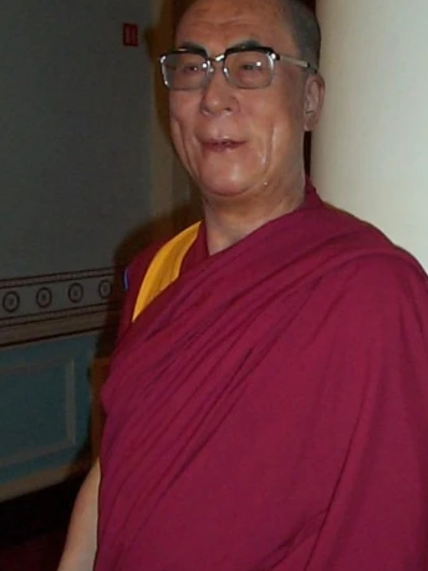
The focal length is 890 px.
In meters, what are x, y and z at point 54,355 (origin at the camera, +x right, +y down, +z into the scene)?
(-0.65, 0.29, 3.66)

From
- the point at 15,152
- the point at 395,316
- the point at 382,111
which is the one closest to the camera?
the point at 395,316

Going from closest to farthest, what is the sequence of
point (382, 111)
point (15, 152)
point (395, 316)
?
point (395, 316)
point (382, 111)
point (15, 152)

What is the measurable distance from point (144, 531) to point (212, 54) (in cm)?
62

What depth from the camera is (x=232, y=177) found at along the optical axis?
3.86 ft

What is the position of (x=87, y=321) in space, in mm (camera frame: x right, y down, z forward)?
(-529, 152, 3757)

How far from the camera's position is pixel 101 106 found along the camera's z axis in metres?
3.73

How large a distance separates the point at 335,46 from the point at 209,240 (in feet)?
1.06

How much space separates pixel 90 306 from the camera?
3.78 meters

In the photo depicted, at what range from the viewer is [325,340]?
1.02 metres

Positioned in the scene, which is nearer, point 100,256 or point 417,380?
point 417,380

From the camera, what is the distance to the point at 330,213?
1194 mm

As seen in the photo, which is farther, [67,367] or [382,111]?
[67,367]

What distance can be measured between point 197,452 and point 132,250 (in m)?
2.89

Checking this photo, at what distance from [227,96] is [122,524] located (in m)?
0.57

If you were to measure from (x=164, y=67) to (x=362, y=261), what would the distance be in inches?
15.7

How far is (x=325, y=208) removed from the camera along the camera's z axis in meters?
1.22

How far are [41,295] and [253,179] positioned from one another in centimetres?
252

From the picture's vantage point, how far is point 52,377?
366 cm

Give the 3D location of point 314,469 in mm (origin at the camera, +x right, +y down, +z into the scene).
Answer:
(115, 211, 1013)

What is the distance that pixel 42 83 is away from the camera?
350cm

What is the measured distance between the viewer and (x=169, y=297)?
1209 millimetres

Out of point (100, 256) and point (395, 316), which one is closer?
point (395, 316)
